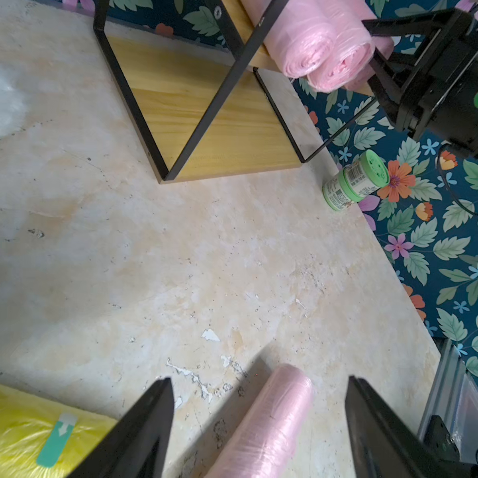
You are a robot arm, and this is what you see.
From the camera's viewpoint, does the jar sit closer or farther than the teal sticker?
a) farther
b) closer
a

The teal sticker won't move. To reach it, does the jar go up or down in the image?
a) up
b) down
b

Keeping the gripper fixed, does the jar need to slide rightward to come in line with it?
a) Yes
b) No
b

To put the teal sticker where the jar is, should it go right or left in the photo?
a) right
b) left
a

